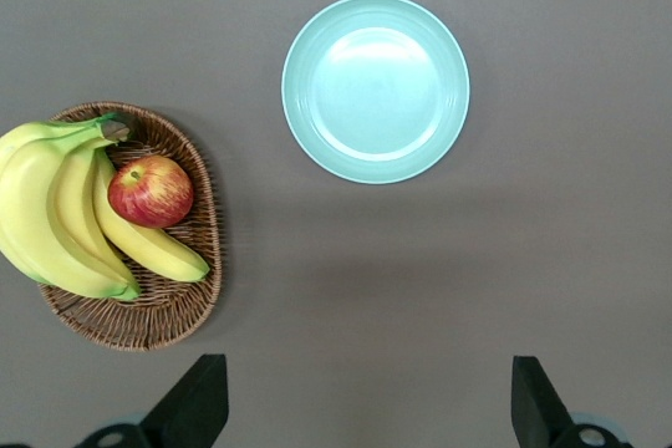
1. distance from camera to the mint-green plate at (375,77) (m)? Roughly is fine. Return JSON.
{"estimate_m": 0.52}
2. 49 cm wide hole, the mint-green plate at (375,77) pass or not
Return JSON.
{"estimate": true}
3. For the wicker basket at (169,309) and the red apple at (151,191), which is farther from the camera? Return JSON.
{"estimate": "wicker basket"}
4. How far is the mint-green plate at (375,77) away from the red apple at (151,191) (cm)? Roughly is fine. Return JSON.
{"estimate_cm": 25}
